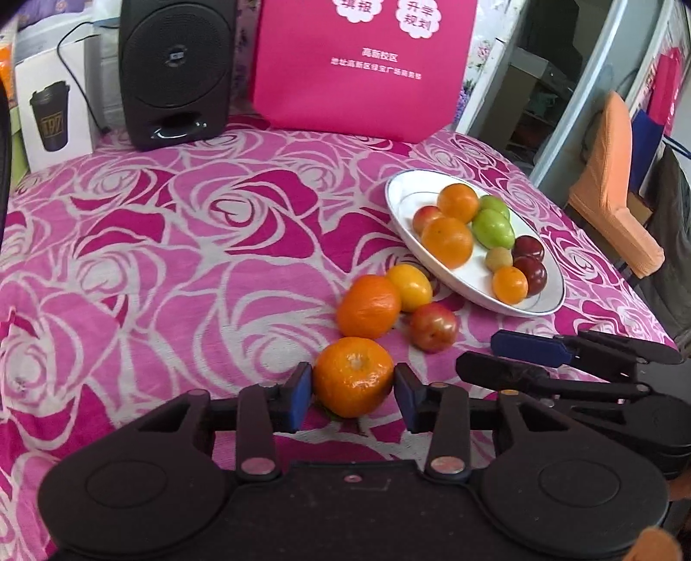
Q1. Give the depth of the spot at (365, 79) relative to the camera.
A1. About 32.9 cm.

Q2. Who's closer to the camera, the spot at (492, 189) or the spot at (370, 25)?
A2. The spot at (370, 25) is the nearer one.

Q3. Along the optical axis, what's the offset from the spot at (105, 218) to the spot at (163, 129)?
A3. I'd say 7.3 cm.

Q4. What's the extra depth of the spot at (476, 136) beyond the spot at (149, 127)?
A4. Looks like 170.4 cm.

